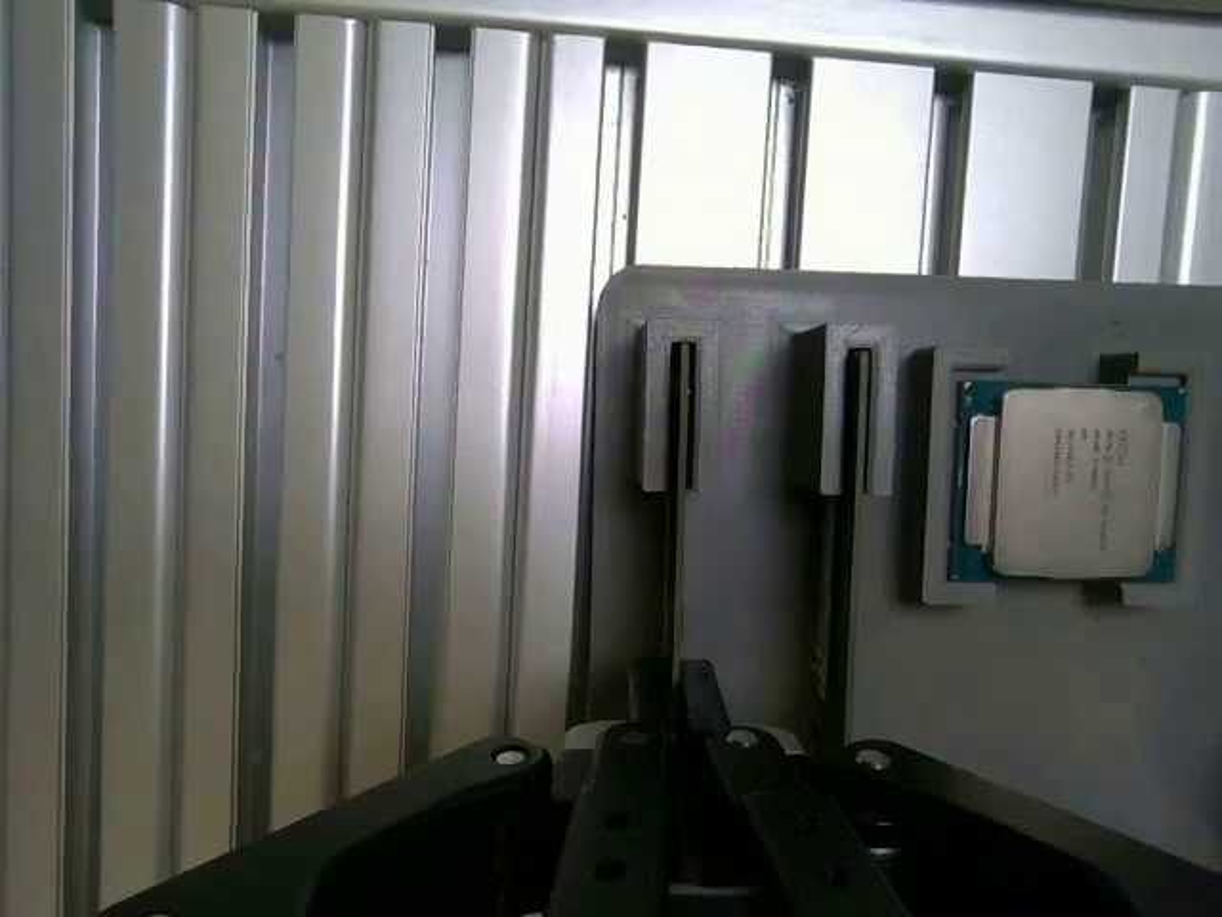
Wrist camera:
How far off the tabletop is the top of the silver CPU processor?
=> Approximately 0.9 in
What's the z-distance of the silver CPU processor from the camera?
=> Approximately 6.4 in
